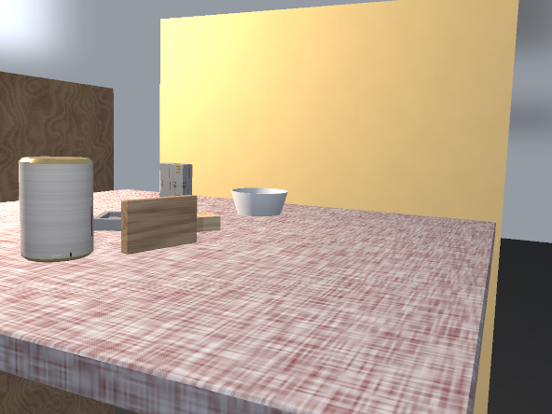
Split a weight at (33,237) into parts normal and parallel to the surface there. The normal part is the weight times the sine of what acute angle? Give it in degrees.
0°
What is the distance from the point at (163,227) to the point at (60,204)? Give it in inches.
4.9 in
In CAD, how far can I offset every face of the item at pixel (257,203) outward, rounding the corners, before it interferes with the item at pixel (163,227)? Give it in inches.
8.8 in
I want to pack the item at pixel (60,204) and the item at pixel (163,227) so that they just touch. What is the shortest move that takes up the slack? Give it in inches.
1.2 in
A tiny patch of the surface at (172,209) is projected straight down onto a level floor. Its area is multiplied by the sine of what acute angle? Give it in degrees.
0°
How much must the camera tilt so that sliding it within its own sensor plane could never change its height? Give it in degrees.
82°
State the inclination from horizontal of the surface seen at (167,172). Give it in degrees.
90°
